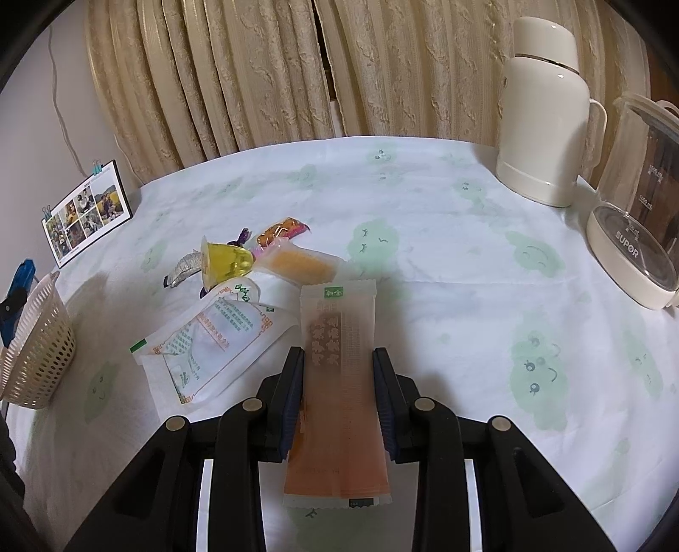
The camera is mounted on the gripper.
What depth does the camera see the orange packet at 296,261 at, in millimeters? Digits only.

196

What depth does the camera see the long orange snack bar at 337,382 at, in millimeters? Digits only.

115

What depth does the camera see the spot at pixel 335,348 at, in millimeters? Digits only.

126

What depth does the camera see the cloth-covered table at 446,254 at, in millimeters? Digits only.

197

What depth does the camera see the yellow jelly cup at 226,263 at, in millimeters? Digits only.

196

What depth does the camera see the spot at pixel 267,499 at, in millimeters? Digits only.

97

